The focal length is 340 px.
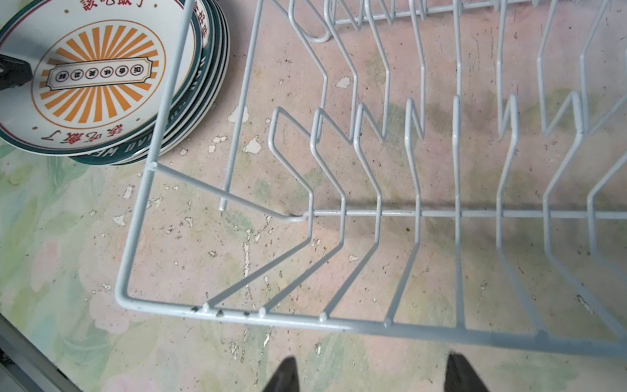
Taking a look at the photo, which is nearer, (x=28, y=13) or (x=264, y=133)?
(x=264, y=133)

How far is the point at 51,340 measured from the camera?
0.348 metres

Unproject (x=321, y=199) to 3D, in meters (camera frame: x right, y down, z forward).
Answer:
(0.009, 0.003, 0.273)

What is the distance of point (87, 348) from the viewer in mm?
331

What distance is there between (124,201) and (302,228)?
18.6 cm

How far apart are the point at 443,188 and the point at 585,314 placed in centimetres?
11.2

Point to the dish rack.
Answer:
(295, 317)

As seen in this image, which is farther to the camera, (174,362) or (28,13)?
(28,13)

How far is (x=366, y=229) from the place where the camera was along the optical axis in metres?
0.253

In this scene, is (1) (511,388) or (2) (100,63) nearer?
(1) (511,388)

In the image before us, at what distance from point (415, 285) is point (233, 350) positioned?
0.145 meters

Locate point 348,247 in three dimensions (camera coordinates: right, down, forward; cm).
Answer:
(2.8, 3.6, 25.5)

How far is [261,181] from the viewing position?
298mm

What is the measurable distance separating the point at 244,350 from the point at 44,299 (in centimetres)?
21.6

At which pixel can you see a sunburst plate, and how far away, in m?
(101, 72), 0.362 m

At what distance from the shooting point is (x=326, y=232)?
26.5 centimetres

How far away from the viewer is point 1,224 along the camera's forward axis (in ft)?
1.352

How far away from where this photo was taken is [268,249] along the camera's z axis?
28.1 cm

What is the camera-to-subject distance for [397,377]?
8.78 inches
